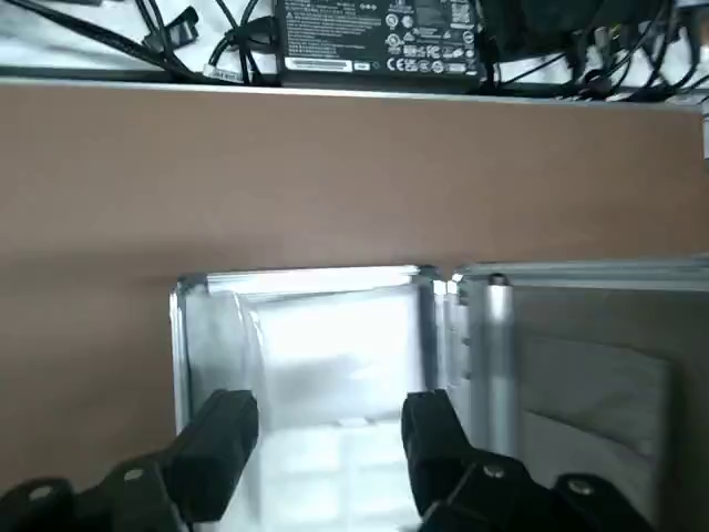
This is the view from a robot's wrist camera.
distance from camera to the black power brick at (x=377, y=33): 358 millimetres
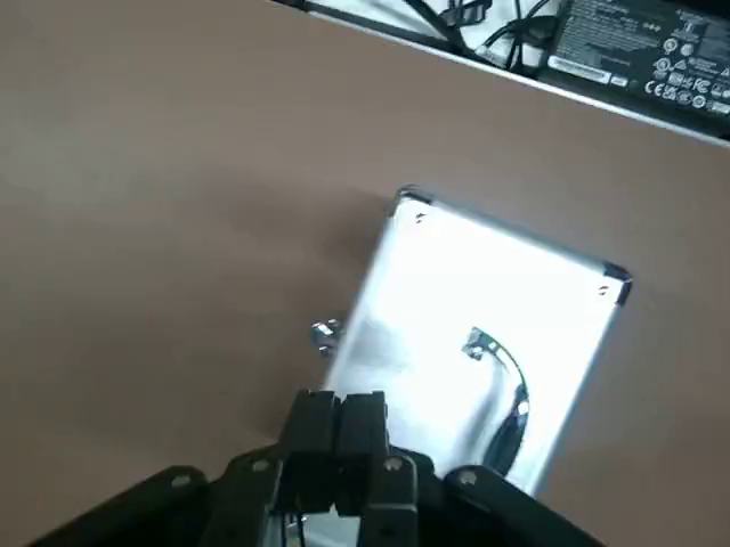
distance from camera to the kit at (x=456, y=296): 292 millimetres
